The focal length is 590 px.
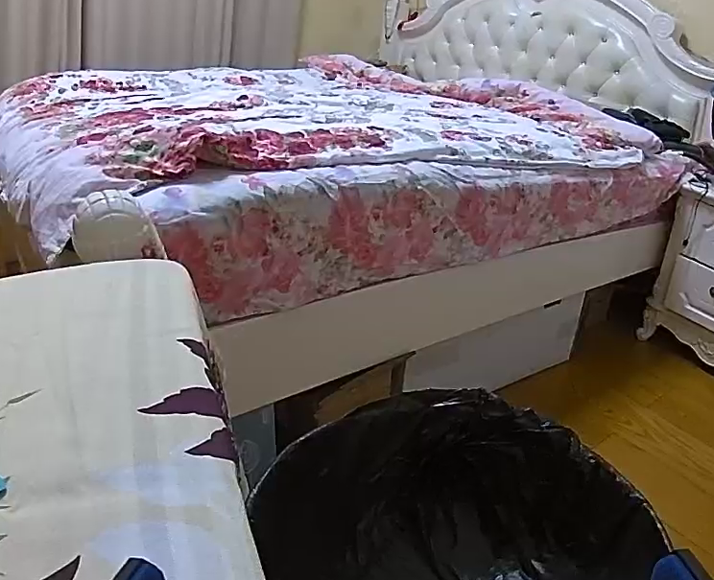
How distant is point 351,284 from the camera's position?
37.93 inches

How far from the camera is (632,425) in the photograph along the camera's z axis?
1.354 metres

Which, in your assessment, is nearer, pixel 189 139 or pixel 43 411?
pixel 43 411

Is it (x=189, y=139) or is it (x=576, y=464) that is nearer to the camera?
(x=576, y=464)

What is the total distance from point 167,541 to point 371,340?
84.2cm

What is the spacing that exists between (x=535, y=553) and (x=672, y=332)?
61.67 inches

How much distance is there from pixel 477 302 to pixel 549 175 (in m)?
0.319

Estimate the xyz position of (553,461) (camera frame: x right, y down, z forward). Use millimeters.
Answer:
(143, 122, 398)

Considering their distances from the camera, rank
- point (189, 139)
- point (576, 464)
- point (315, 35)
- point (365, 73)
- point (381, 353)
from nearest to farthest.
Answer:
point (576, 464), point (189, 139), point (381, 353), point (365, 73), point (315, 35)

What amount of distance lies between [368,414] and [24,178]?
81.7 cm

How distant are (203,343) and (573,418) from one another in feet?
3.968

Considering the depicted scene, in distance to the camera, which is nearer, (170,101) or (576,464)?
(576,464)

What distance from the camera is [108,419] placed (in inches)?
11.44

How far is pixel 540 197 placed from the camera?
1.187 meters

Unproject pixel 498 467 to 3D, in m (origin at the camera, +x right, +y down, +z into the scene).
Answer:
(0.106, 0.132, 0.420)

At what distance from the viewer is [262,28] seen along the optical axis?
10.219 feet

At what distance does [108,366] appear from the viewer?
336 millimetres

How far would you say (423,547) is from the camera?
419 millimetres

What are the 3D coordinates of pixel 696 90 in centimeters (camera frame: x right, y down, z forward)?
(118.2, -77.9, 179.3)

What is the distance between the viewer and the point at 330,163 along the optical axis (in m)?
0.914

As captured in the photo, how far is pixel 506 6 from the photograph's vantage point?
2362 millimetres

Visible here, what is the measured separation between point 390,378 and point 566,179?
1.899ft

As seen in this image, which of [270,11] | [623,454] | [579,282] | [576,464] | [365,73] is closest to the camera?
[576,464]
